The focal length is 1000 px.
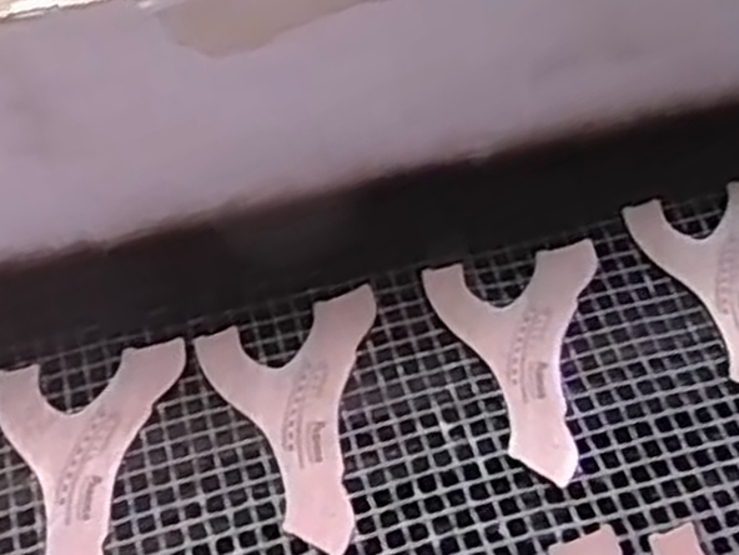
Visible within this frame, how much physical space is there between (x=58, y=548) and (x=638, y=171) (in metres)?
0.588

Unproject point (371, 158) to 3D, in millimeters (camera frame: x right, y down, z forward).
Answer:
(2, -96, 873)

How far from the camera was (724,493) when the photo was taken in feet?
2.439

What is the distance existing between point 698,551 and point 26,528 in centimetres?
50.5

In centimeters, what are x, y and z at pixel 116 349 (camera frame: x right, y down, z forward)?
(-20.8, 6.4, 83.1)

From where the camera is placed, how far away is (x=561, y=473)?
2.458 ft

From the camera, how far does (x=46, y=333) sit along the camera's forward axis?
33.32 inches

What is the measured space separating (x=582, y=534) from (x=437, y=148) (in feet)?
1.177

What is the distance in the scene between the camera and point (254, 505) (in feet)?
2.463

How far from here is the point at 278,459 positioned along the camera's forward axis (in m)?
0.771

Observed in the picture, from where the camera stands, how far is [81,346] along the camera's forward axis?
83.7 cm

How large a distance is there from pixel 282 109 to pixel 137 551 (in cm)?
35.9

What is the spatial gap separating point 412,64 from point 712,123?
29.8 cm

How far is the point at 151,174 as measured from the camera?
83.4cm

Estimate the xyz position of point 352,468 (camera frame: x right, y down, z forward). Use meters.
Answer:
(-0.013, 0.151, 0.764)

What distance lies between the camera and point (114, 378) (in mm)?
816

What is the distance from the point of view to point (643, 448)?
76.7cm
